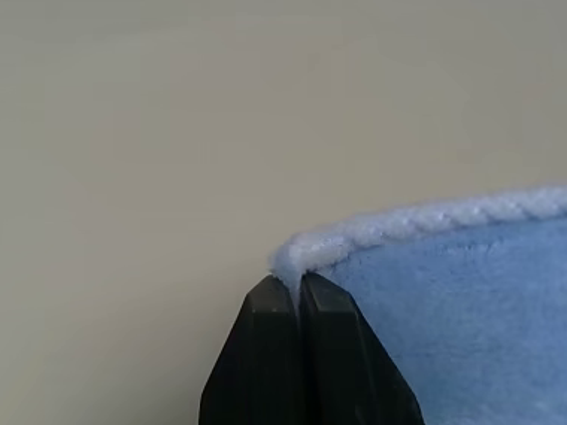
Range to the point at (288, 322)? 8.8 cm
What's the distance to the point at (329, 313) from the camera position? 8.9 cm
Next, the distance between the point at (235, 360) and the point at (321, 407). 1.6 cm
If I drew a straight line from the point at (329, 313) to the point at (288, 322), how long would it be? 0.6 cm
Estimate the distance between the camera and the point at (321, 407). 7.3 cm
What's the camera depth reading for the point at (235, 360)? 8.3 cm
The point at (370, 404) is how far from the camera? 7.4 cm
